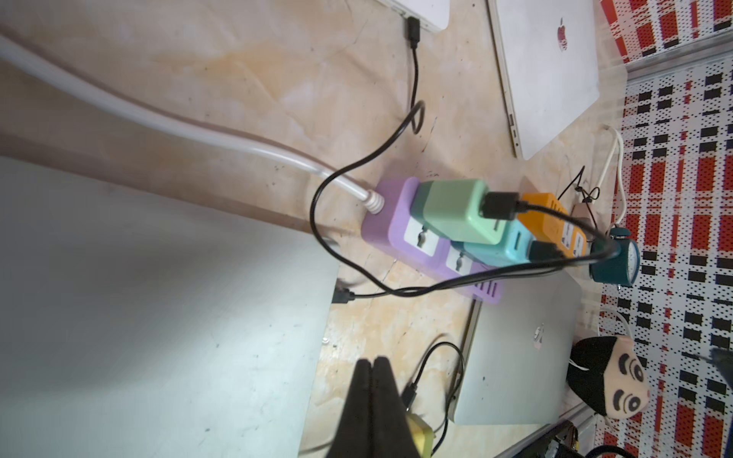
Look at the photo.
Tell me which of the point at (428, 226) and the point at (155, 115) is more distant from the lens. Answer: the point at (428, 226)
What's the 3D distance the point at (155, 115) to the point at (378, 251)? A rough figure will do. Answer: approx 6 inches
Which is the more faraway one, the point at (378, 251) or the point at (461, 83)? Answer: The point at (461, 83) is further.
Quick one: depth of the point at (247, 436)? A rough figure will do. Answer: Somewhere near 6 inches.
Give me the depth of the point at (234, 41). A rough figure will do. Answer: Looks like 5 inches.
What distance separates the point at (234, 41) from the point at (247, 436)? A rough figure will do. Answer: Roughly 8 inches in a straight line.
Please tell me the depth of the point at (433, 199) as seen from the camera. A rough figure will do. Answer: Close to 6 inches.
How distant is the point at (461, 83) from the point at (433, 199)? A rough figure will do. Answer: About 6 inches apart.
